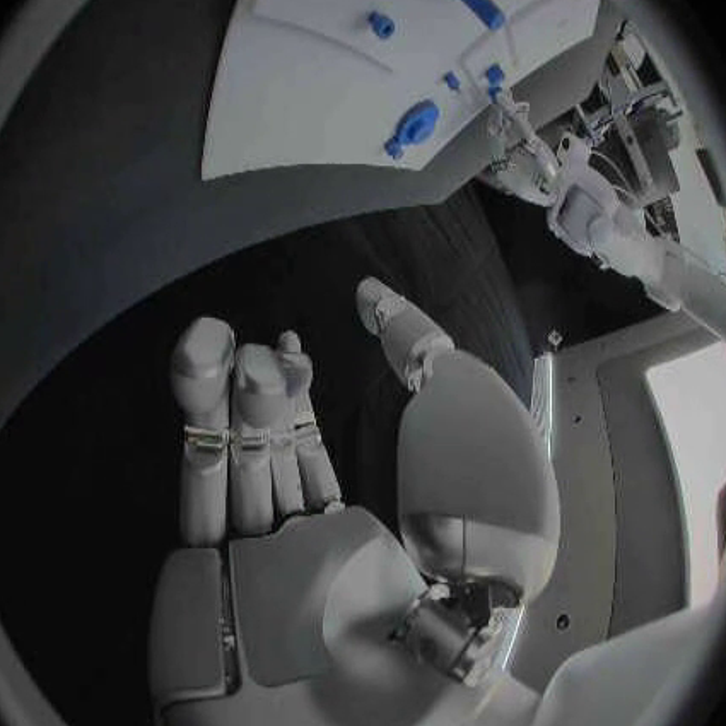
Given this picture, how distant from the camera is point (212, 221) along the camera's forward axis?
18.8 cm

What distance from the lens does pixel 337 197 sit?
0.333m

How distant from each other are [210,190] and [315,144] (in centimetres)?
10.7

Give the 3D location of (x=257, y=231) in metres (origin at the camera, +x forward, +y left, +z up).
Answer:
(0.266, 0.137, 0.141)

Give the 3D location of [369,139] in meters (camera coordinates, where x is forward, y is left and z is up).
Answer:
(0.231, -0.012, 0.217)

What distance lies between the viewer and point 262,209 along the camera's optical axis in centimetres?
23.5

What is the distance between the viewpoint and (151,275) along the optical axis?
0.171m

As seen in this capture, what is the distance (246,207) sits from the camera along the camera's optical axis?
0.213 meters

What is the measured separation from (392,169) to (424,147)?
0.212ft

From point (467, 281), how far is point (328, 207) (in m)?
1.441

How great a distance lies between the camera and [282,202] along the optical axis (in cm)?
25.1

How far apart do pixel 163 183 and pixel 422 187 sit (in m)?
0.566

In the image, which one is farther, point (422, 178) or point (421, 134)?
point (422, 178)

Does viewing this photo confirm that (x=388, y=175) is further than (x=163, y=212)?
Yes

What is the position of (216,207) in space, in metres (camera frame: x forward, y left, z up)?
(0.177, 0.140, 0.124)

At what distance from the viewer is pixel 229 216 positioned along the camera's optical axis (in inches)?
7.98

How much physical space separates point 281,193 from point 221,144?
118 mm

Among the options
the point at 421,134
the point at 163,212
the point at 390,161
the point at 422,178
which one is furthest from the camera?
the point at 422,178

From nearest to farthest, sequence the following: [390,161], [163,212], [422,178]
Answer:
[163,212], [390,161], [422,178]

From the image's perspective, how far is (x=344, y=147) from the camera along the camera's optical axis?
0.221m

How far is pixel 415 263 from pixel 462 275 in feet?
1.863

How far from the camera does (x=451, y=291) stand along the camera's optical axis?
4.318 feet

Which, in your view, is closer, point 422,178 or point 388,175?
point 388,175
